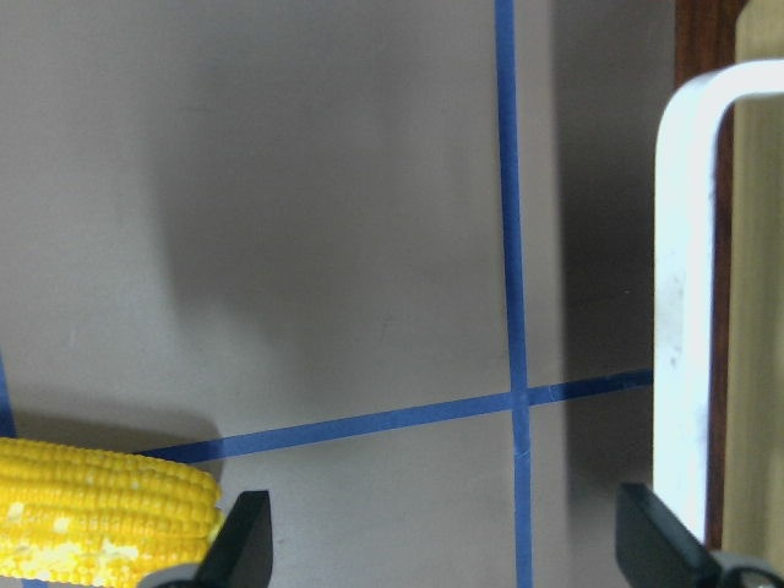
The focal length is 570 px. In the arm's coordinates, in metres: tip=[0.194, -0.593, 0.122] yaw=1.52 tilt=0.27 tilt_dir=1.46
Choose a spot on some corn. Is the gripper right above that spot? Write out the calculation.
Corn: at (91, 517)
Going straight down, the gripper lands at: (355, 382)
Offset right in the picture ≈ -0.112 m
Offset up in the picture ≈ -0.030 m
Picture right, in the arm's axes = (cos(yaw), sin(yaw)) = (cos(1.52), sin(1.52)) = (0.051, 0.999)
Picture up, in the arm's axes = (-sin(yaw), cos(yaw)) = (-0.999, 0.051)
Move = offset right * picture right + offset up * picture up = -0.112 * (0.051, 0.999) + (-0.030) * (-0.999, 0.051) = (0.024, -0.113) m
Goal = tip + move = (0.194, -0.593) + (0.024, -0.113) = (0.218, -0.706) m
Length of the move = sqrt(0.024^2 + (-0.113)^2) = 0.116 m
Lined up (within 0.02 m)? 0.116 >= 0.02, so no
